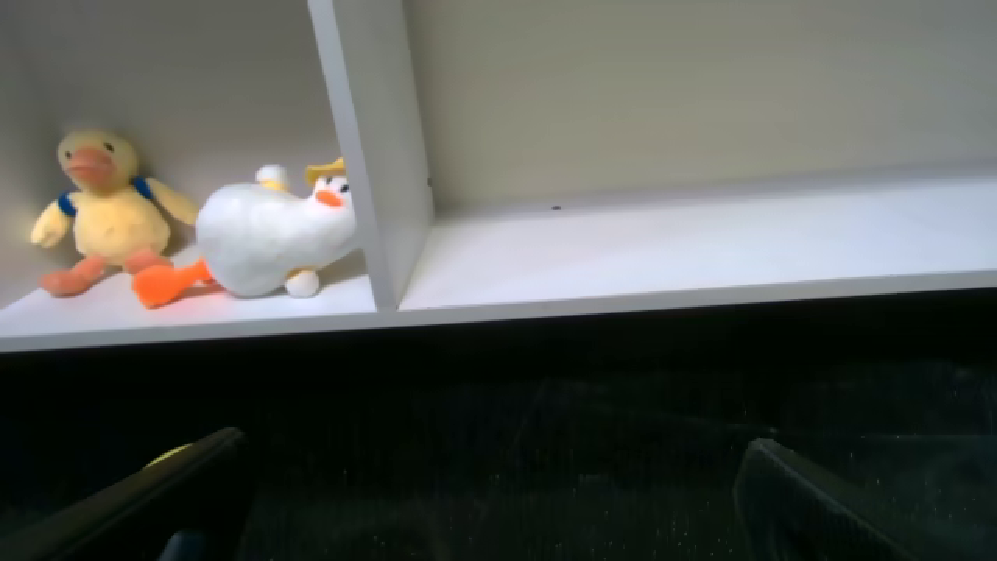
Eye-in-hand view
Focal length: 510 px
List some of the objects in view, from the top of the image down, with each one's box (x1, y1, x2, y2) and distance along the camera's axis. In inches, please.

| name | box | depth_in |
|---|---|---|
| yellow duck plush toy | [30, 131, 198, 296] | 15.6 |
| white duck plush toy | [132, 161, 357, 307] | 12.7 |

